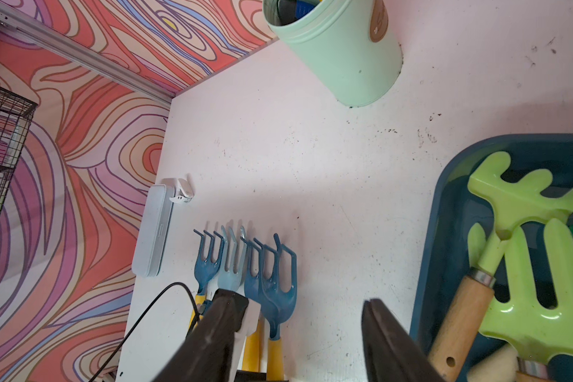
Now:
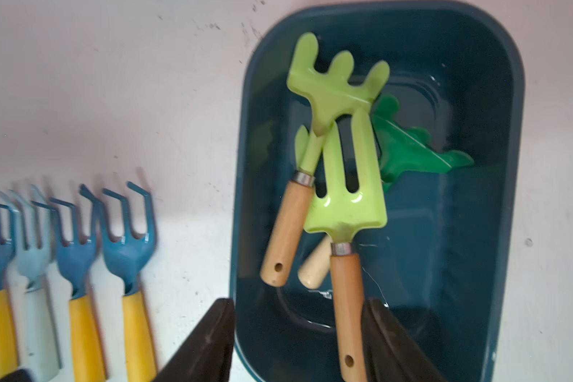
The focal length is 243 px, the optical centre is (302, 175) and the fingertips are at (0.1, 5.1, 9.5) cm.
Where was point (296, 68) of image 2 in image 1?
[479, 175]
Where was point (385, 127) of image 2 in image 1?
out of view
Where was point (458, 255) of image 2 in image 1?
out of view
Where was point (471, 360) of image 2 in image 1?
out of view
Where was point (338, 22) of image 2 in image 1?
[537, 145]
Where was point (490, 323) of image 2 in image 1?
out of view
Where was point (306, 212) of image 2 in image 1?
[484, 313]
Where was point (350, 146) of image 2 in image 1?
[542, 256]
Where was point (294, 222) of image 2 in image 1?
[471, 320]
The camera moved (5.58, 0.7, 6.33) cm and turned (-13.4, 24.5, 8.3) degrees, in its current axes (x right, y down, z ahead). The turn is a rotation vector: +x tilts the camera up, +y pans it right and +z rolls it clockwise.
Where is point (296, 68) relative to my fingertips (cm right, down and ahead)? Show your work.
Match in image 1: (479, 175)
Lens distortion: small
Corrected for the turn = (479, 175) rotated by (13.4, -24.5, -8.3) degrees = (350, 106)
Shift in x = 350 - 296 = 54 px
Pixels from centre = 350 - 302 = 48 px
Depth = (focal length * move right - pixels from centre * move ahead) / shift = (243 * 5.58 - 48 * 6.33) / 54 = (1355.94 - 303.84) / 54 = 1052.1 / 54 = 19.5 cm
Right of the camera ≈ -0.5 cm
Down from the camera ≈ -8.0 cm
Offset = (right, down, depth) - fingertips = (-0.5, -8.0, 19.5) - (0.1, 5.1, 9.5) = (-0.6, -13.1, 10.0) cm
Would the fingertips close on that exact spot? no
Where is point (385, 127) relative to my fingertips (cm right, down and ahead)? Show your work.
Match in image 1: out of view, so can't triangulate
Depth by eye ≈ 20.0 cm
Right of the camera ≈ 6.8 cm
Down from the camera ≈ -3.6 cm
Offset = (right, down, depth) - fingertips = (6.8, -3.6, 20.0) - (0.1, 5.1, 9.5) = (6.7, -8.7, 10.5) cm
Would the fingertips close on that exact spot? no
